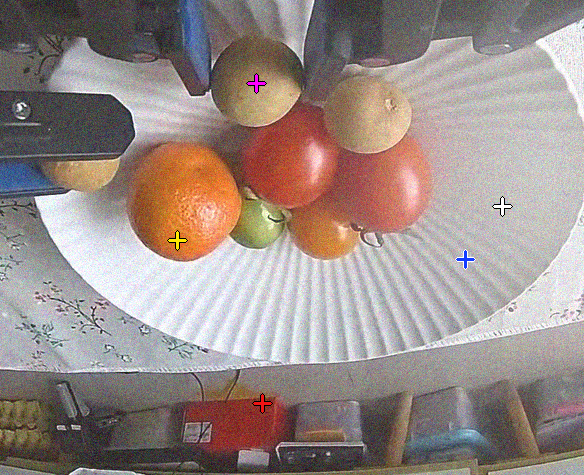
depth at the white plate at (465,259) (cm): 24
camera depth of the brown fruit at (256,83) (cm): 15
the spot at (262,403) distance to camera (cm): 119
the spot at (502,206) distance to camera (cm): 21
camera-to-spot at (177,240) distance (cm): 19
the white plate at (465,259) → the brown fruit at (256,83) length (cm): 13
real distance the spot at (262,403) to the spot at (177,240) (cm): 107
